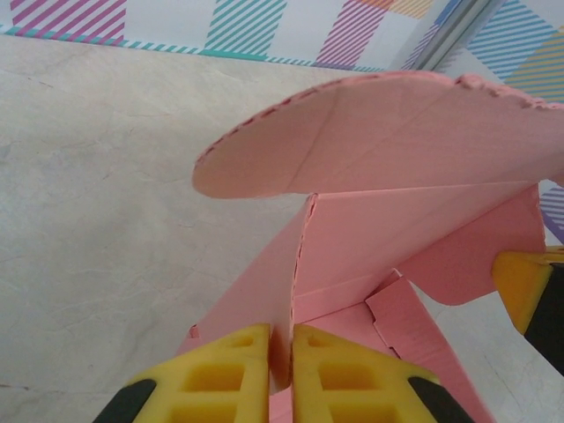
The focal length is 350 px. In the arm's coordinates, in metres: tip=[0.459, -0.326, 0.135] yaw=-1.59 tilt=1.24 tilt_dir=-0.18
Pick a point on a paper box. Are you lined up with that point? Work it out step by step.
Paper box: pixel (421, 165)
Spot straight below the gripper: (279, 343)
Error right in the picture ≈ 0.017 m
Error up in the picture ≈ 0.031 m
Picture right, in the arm's axes = (cos(yaw), sin(yaw)) = (cos(-1.59), sin(-1.59)) = (-0.019, -1.000)
Picture up, in the arm's axes = (-sin(yaw), cos(yaw)) = (1.000, -0.019)
Move = error right × picture right + error up × picture up = 0.017 × (-0.019, -1.000) + 0.031 × (1.000, -0.019) = (0.031, -0.018) m
Target = tip + move = (0.459, -0.326) + (0.031, -0.018) = (0.490, -0.344) m
Distance to move = √(0.031² + (-0.018)²) = 0.036 m
Lined up (within 0.02 m)? 0.036 ≥ 0.02, so no
